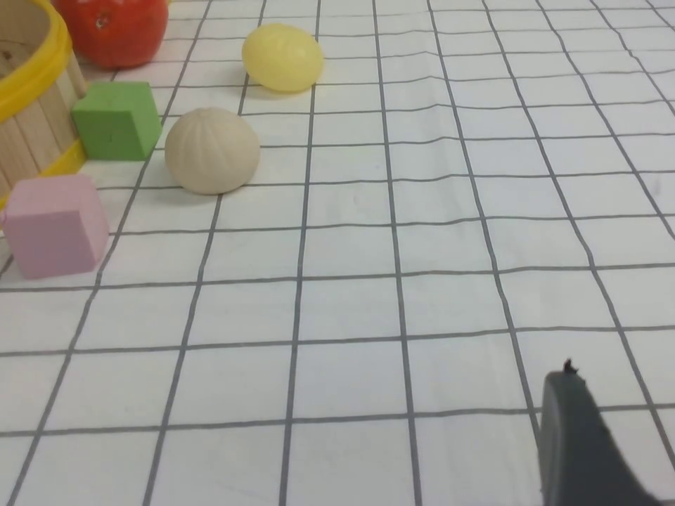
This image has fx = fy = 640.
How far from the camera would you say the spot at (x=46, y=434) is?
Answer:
25.6 centimeters
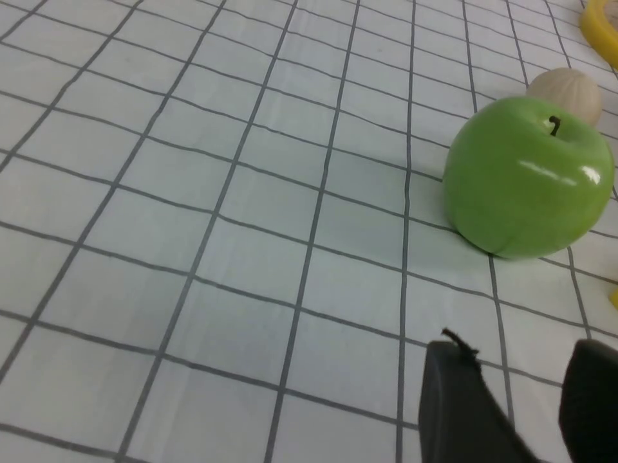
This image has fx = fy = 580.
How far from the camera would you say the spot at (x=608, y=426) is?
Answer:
9.8 centimeters
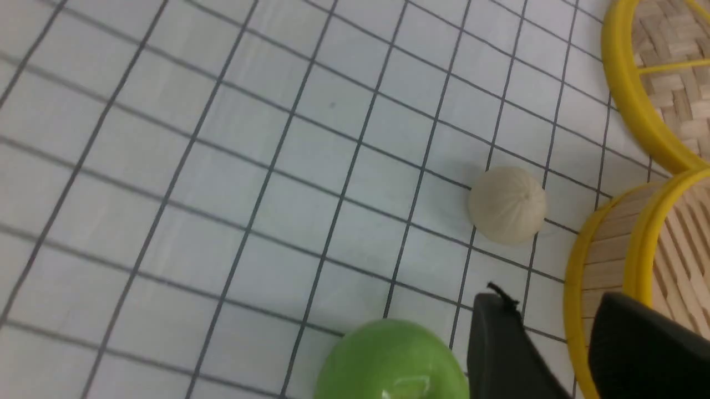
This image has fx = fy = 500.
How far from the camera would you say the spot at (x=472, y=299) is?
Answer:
33.4 centimeters
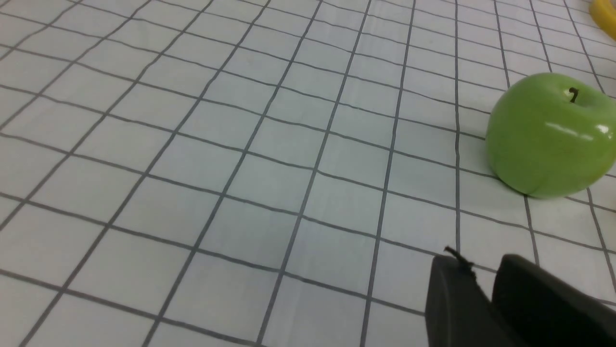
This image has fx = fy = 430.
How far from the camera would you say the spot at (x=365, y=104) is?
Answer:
33.7 centimeters
